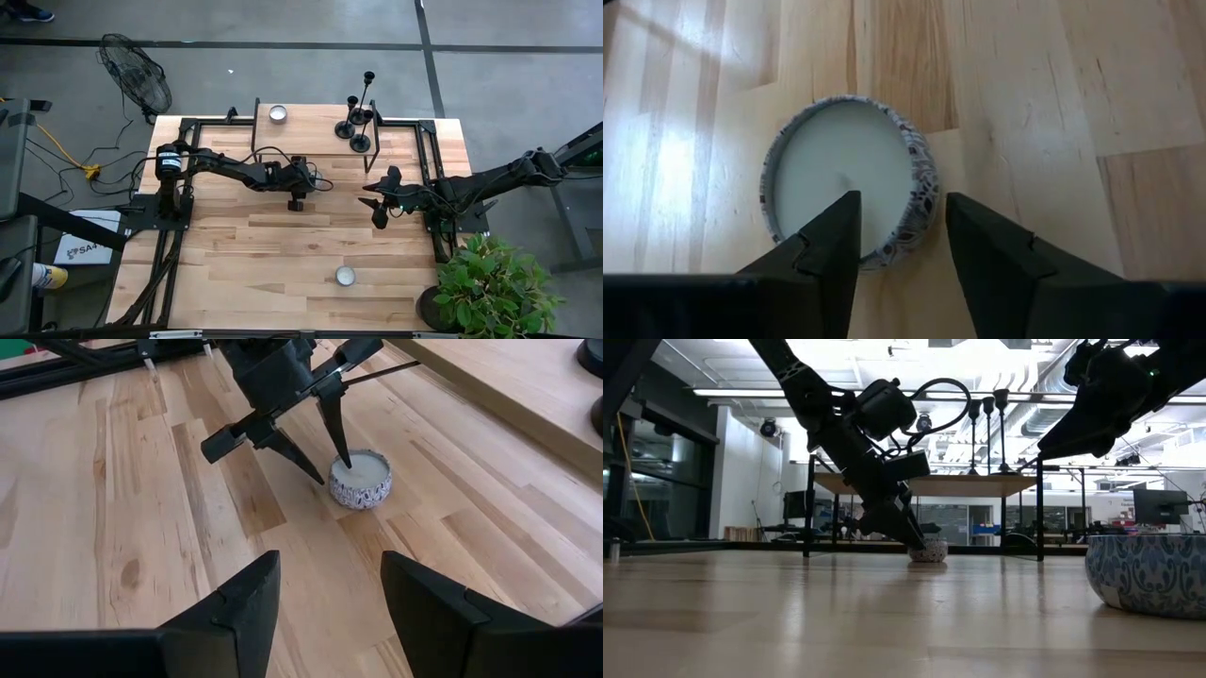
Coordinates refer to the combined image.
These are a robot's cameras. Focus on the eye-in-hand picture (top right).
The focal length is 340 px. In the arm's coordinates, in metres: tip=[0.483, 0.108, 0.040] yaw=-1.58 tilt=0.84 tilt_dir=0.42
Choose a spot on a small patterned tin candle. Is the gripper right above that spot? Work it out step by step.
Small patterned tin candle: at (852, 177)
Where the gripper would land: (907, 214)
Gap right in the image: about -0.015 m
Gap up in the image: about 0.012 m
Image right, in the arm's axes = (cos(yaw), sin(yaw)) = (cos(-1.58), sin(-1.58)) = (-0.009, -1.000)
Image up, in the arm's axes = (-sin(yaw), cos(yaw)) = (1.000, -0.009)
Move = gap right * image right + gap up * image up = -0.015 * (-0.009, -1.000) + 0.012 * (1.000, -0.009) = (0.012, 0.015) m
New position = tip + move = (0.483, 0.108) + (0.012, 0.015) = (0.495, 0.123) m
Length of the move = sqrt(0.012^2 + 0.015^2) = 0.019 m
Lined up (within 0.02 m)? 0.019 < 0.02, so yes
